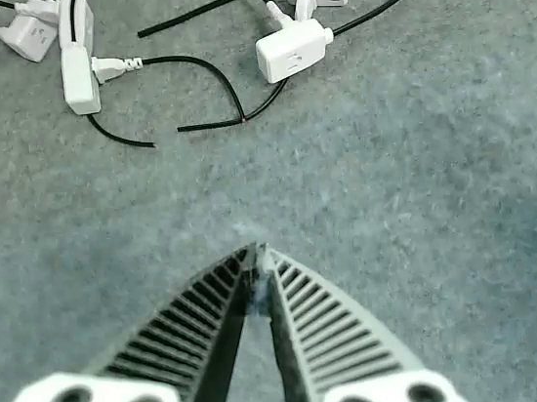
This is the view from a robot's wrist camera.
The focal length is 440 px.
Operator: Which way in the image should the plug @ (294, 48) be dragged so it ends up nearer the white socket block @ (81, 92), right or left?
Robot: left
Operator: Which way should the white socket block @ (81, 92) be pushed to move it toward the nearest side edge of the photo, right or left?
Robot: left
